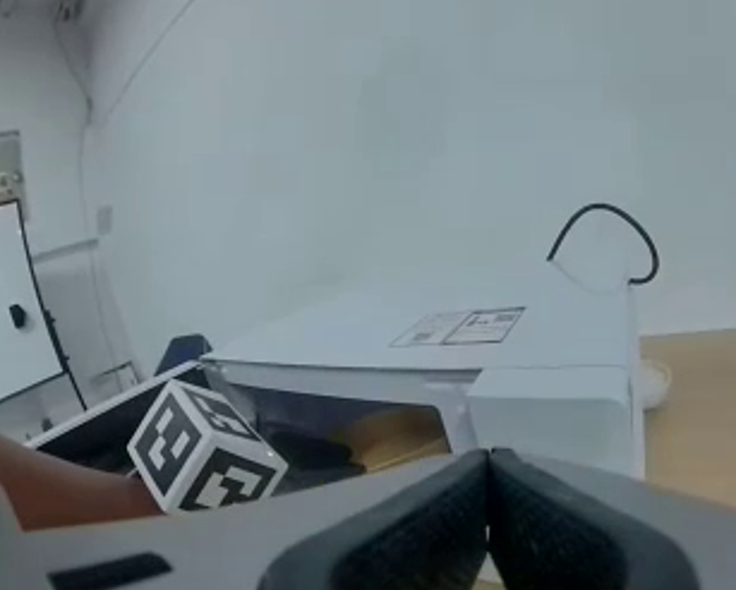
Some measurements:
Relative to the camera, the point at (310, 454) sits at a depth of 35 centimetres.
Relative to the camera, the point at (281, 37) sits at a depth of 92 centimetres.
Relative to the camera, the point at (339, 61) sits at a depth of 83 centimetres.
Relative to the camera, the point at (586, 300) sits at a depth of 25 centimetres.
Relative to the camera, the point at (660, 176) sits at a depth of 48 centimetres.
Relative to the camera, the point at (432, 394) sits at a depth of 23 centimetres.
